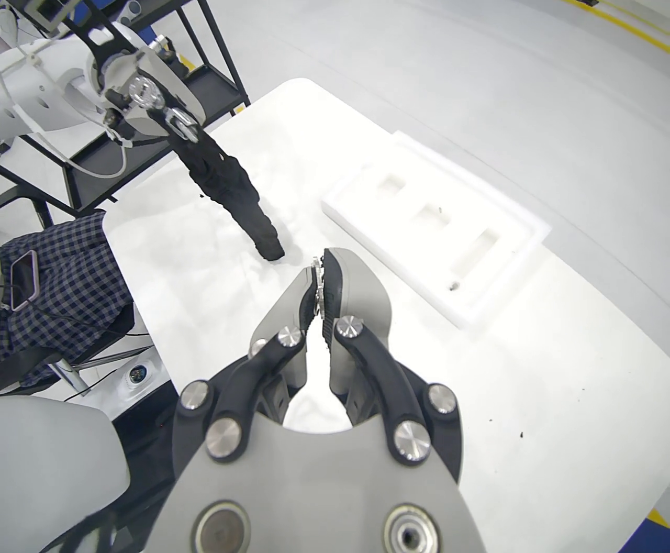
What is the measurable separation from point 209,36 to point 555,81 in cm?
242.1

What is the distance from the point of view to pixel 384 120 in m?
1.325

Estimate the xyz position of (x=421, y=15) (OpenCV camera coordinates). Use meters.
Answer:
(0.700, -1.786, 1.643)

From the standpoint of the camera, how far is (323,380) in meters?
0.368

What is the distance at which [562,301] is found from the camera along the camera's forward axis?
0.353m

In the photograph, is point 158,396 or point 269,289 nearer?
point 269,289

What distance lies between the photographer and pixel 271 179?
51.5cm

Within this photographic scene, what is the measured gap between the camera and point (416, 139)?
125.0 centimetres

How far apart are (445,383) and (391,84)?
1.652m

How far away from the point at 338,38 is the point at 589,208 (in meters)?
1.833

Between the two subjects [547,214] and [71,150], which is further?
[71,150]

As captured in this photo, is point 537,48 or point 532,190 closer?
point 532,190

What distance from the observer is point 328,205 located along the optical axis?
42.5 centimetres

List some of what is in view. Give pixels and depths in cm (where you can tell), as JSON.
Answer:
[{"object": "phone", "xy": [24, 280]}, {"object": "small metal key", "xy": [320, 291], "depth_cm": 11.5}, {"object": "black rack", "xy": [211, 87], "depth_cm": 99.4}]

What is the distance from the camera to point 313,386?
367 millimetres

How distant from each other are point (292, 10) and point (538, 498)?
9.575 feet

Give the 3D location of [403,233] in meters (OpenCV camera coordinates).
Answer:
(0.125, -0.050, 0.398)

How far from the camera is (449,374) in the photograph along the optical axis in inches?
13.63
